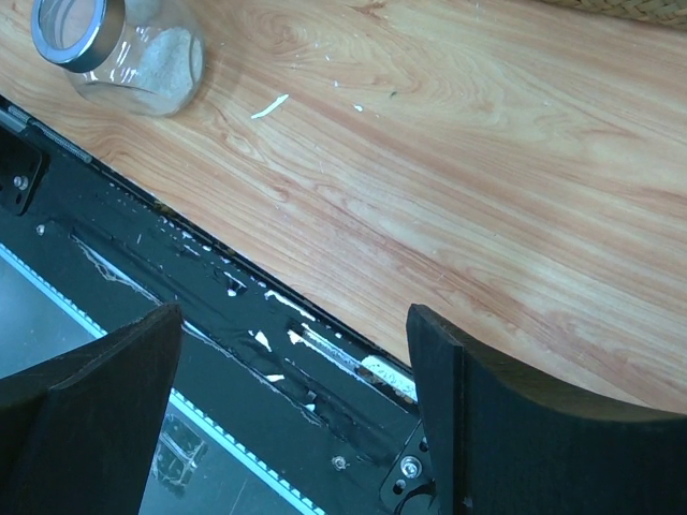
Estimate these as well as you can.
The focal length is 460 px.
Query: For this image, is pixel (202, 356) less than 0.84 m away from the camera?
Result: Yes.
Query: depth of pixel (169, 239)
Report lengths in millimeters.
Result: 380 mm.
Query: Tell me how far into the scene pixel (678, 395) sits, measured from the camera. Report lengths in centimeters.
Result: 26.4 cm.
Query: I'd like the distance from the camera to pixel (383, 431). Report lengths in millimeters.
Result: 315 mm.
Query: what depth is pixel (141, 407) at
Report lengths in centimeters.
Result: 11.1 cm.
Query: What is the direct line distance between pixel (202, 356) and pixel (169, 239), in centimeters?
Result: 10.2 cm.
